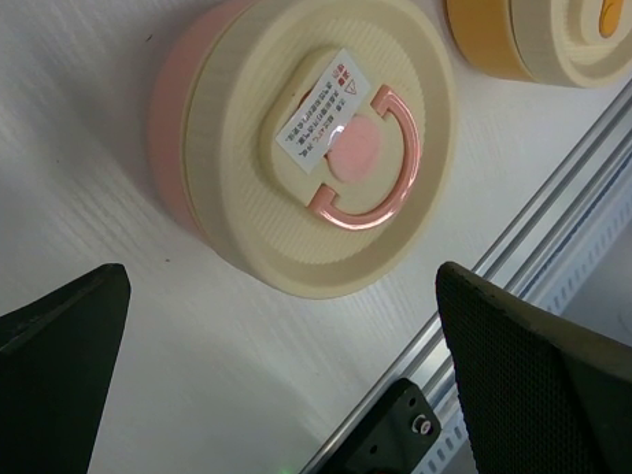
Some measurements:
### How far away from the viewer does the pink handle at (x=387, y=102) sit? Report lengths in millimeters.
Depth: 199 mm.

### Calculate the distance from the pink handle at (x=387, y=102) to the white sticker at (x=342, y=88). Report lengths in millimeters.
Somewhere around 24 mm.

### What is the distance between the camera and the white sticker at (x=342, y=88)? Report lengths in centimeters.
Roughly 18.4 cm.

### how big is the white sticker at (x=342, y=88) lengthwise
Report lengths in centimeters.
Looks like 4.0 cm.

